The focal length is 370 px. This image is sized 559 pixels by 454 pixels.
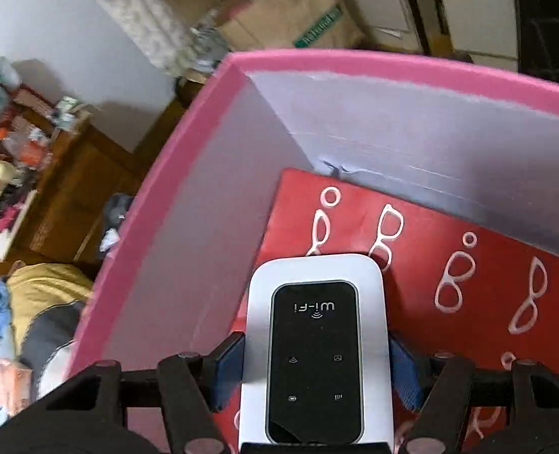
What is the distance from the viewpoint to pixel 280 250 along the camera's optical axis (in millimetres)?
200

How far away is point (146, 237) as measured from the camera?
144 mm

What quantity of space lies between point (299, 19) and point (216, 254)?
34.79 inches

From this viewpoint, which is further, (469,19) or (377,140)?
(469,19)

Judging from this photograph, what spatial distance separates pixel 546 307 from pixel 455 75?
0.108 metres

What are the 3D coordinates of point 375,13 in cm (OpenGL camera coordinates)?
(28.8, 69.1, -103.6)

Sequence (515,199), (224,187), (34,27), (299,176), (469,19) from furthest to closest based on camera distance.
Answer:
(34,27) > (469,19) > (299,176) > (224,187) > (515,199)

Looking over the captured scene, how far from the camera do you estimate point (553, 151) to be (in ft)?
0.320

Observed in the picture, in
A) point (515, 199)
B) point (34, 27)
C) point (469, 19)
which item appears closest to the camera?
point (515, 199)

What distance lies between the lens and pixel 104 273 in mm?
134

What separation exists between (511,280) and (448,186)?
0.052m

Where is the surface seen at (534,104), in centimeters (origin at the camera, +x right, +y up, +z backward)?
(7.4, 3.8, -8.8)

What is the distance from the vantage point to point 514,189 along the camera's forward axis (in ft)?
0.417

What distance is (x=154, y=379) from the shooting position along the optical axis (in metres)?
0.088

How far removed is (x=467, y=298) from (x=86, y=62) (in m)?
1.425

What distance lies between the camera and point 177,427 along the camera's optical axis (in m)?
0.062

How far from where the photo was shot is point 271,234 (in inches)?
8.02

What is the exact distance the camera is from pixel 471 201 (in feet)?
0.498

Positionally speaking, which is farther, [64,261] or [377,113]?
[64,261]

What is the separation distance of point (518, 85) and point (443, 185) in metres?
0.071

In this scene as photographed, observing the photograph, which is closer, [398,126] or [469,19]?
[398,126]

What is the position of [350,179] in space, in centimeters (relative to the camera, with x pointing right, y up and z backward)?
(3.8, 2.6, -19.7)

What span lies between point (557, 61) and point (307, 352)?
0.701m
